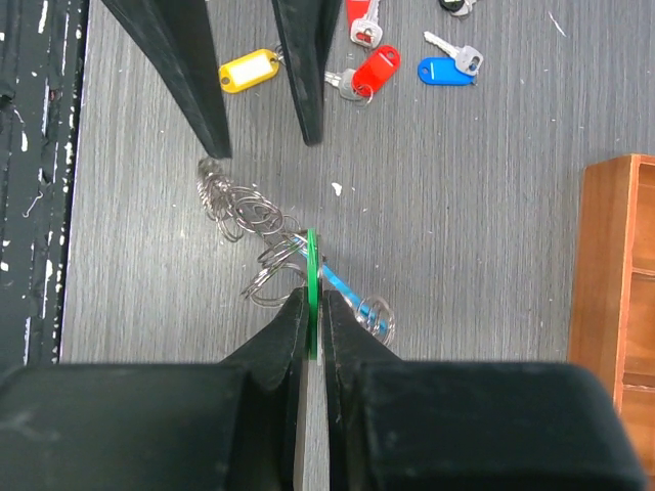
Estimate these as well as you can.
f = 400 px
Q: In the camera's view, should the gripper head right or left to get from the yellow-tagged key at pixel (253,69) to the red tag at pixel (383,63)?
A. left
B. right
A: B.
Q: From the camera's view, which of right or left makes the statement 'the red tag at pixel (383,63) lies to the ___ of the yellow-tagged key at pixel (253,69)' true?
A. left
B. right
A: B.
Q: Is the blue-tagged key at pixel (435,71) closest to the left or right edge of the photo?
A. right
B. left
A: A.
